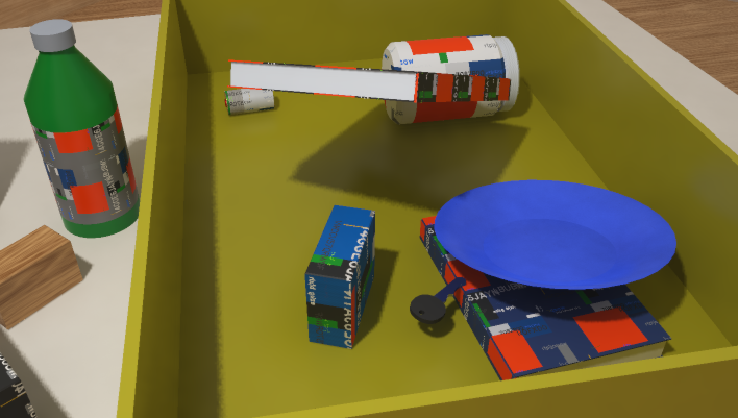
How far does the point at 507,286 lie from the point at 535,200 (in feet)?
0.327

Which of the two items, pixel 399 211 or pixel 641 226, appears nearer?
pixel 641 226

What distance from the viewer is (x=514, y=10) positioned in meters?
0.826

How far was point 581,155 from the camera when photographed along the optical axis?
0.700m

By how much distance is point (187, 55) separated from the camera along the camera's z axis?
819 mm

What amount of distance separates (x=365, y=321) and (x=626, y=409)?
0.212m

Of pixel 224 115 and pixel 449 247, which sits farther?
pixel 224 115

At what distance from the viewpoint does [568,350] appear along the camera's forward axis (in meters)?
0.474

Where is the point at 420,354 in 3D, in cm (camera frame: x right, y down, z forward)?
(3.6, 10.2, 49.7)

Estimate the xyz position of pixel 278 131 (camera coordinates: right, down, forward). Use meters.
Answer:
(-0.094, -0.080, 0.732)

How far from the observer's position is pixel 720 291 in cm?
51.2

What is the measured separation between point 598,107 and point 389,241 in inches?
9.34

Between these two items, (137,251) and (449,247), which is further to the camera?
(449,247)

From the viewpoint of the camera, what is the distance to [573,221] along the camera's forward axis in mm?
571

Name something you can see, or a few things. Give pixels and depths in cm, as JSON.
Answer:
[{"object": "block", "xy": [25, 276], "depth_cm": 50.9}, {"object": "plate", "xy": [555, 235], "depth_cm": 55.3}, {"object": "book", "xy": [368, 82], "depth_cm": 46.6}, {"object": "battery", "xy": [248, 100], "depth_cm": 74.6}]

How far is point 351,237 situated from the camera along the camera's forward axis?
494mm

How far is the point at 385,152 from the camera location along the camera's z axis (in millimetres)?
702

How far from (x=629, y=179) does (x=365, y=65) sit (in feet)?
1.191
